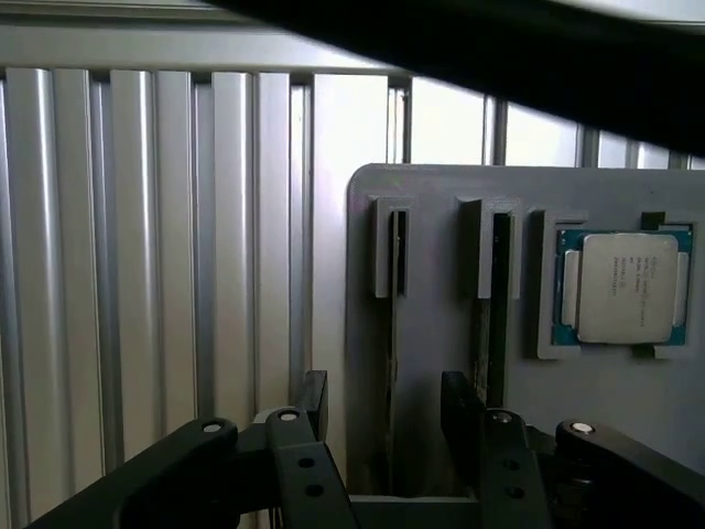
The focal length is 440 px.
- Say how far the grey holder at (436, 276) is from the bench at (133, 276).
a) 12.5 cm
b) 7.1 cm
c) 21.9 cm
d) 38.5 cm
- a) 12.5 cm
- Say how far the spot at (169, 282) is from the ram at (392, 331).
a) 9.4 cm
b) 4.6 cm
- a) 9.4 cm
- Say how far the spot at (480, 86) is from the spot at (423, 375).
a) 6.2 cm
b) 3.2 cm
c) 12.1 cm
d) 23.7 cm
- c) 12.1 cm
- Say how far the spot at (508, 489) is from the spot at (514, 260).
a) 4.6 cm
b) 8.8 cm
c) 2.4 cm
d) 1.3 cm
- b) 8.8 cm
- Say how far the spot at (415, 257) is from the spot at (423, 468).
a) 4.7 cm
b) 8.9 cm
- b) 8.9 cm
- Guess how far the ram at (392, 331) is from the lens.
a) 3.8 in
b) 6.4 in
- b) 6.4 in
